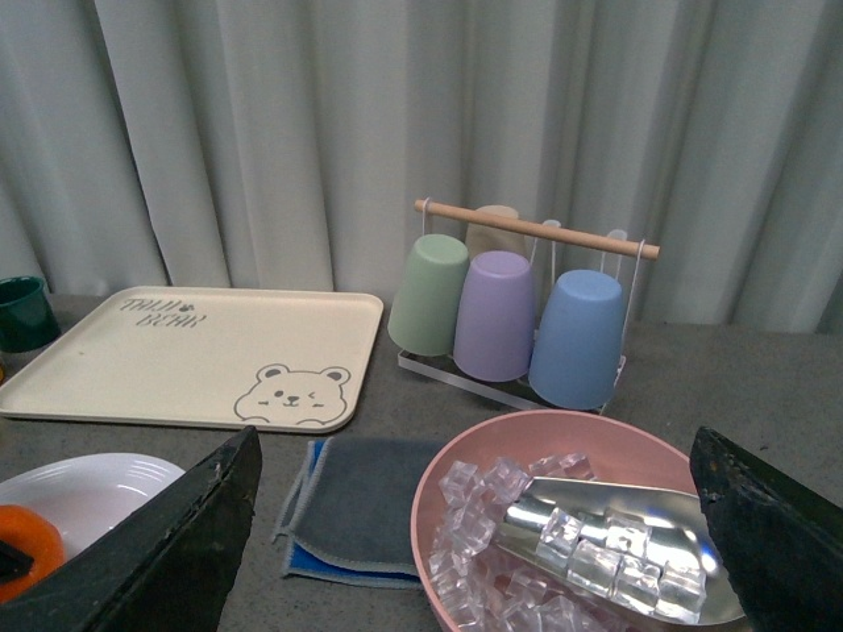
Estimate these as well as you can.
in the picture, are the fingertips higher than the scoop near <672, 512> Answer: Yes.
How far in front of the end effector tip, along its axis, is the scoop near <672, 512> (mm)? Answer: 134 mm.
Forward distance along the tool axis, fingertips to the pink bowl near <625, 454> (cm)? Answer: 20.4 cm.
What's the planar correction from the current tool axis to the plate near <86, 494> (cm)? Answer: Left by 27.9 cm, down by 26.0 cm.
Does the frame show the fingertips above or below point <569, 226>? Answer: Below.
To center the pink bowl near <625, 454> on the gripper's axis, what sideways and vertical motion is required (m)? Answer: Right by 0.138 m, down by 0.202 m.
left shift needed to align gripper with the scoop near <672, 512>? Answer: No.
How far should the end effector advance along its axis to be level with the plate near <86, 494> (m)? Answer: 0.216 m.
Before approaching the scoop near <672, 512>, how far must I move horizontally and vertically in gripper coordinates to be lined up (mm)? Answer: Right by 139 mm, down by 181 mm.
